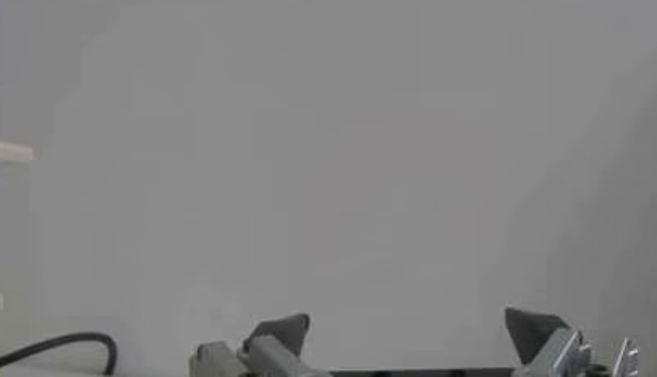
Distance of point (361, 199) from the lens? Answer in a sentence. The depth of point (361, 199) is 0.525 meters.
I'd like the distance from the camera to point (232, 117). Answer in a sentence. The camera sees point (232, 117) at a depth of 0.521 meters.
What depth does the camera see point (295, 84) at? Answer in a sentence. The range from the camera to point (295, 84) is 0.524 meters.
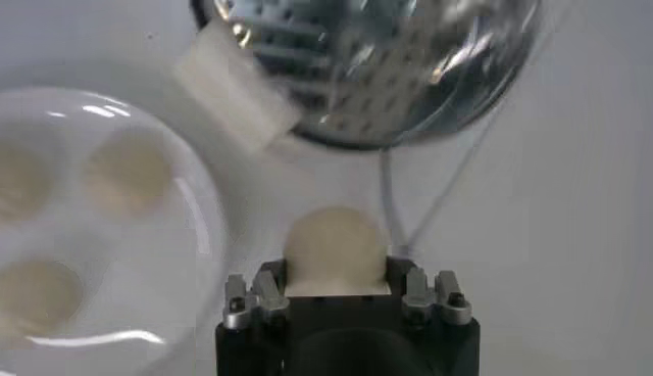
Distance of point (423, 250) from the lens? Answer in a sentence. The depth of point (423, 250) is 0.529 meters.
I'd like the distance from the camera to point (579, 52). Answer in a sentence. The camera sees point (579, 52) at a depth of 0.634 meters.
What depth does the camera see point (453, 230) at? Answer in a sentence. The range from the camera to point (453, 230) is 0.545 meters.
